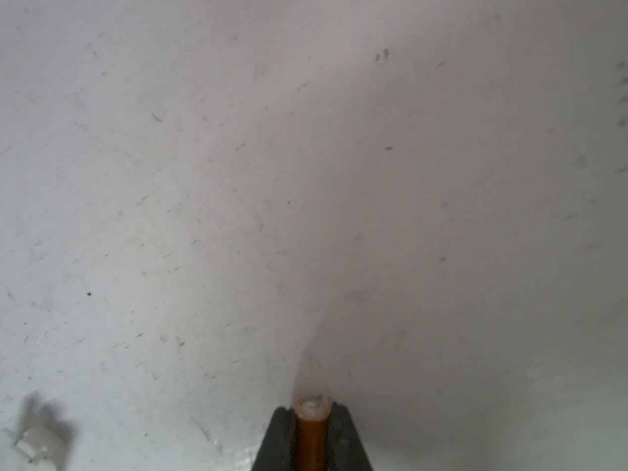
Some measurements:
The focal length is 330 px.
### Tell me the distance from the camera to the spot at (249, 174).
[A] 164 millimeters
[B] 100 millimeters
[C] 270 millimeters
B

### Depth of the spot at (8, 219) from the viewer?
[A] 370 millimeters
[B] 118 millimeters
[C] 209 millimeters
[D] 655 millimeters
B

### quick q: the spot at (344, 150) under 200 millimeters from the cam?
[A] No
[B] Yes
B

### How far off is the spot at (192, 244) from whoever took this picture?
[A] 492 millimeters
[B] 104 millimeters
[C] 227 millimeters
B

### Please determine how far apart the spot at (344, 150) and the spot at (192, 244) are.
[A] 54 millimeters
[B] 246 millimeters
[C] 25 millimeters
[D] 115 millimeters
A

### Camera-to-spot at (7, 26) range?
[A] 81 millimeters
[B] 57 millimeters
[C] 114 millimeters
C

